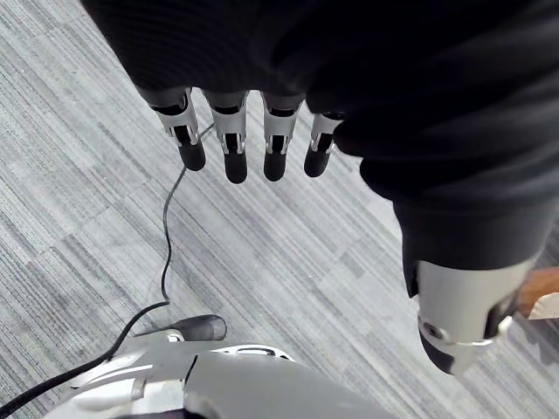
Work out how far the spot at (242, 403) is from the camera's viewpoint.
The depth is 5.6 inches.
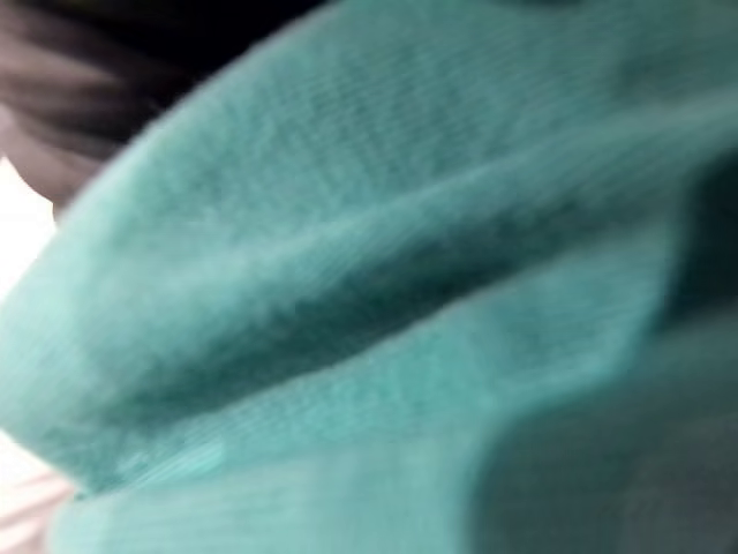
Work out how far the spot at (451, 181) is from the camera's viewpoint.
The depth is 1.9 inches.
